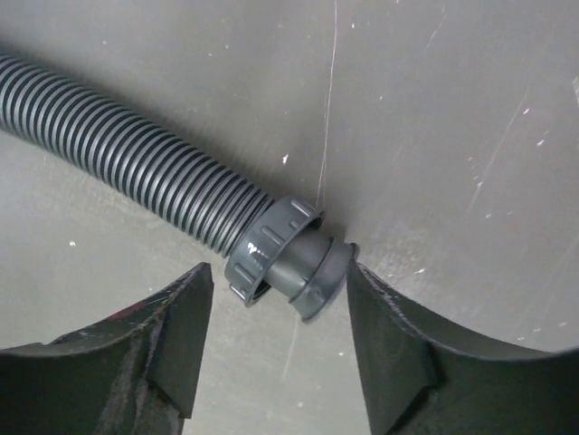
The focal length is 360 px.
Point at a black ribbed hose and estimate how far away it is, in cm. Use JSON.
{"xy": [202, 197], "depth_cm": 18.6}
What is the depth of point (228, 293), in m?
0.24
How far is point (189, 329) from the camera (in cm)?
10.8
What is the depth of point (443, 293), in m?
0.23
